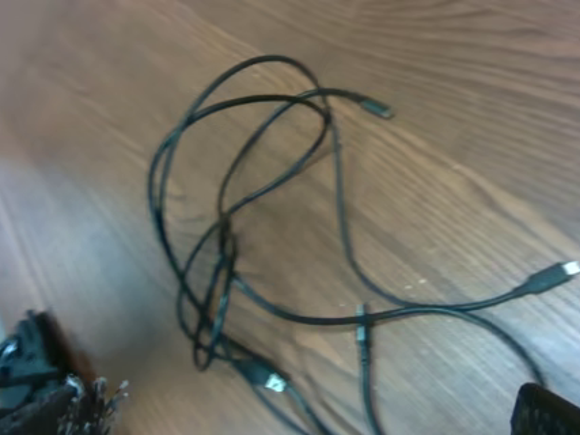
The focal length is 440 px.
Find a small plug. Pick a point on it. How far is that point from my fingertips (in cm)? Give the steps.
Where the fingertips would meet: at (312, 404), depth ≈ 9.5 cm
Small plug: at (560, 272), depth ≈ 27.4 cm
Forward = object depth − fingertip depth = 27.4 − 9.5 = 17.9 cm
Right of the fingertips ≈ 15.4 cm
Down from the fingertips ≈ -1.6 cm
Distance = √(forward² + right² + down²) = √(17.9² + 15.4² + (-1.6)²) = 23.7 cm
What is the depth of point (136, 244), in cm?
45.2
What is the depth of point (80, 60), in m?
0.614
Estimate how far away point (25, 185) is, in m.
0.580
